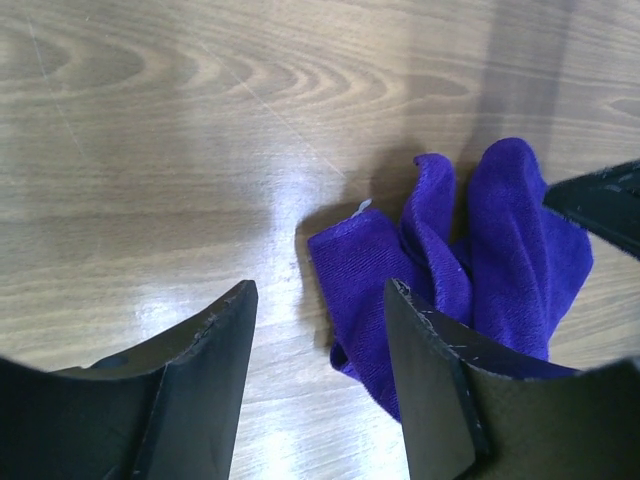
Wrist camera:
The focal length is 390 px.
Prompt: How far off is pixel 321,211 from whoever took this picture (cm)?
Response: 20.7 cm

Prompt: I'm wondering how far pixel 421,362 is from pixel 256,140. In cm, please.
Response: 12.8 cm

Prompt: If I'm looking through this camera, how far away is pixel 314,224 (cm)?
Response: 20.7 cm

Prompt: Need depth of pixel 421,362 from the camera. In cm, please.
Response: 9.9 cm

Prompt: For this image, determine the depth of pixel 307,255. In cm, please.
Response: 21.0 cm

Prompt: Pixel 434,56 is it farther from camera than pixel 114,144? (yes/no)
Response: yes

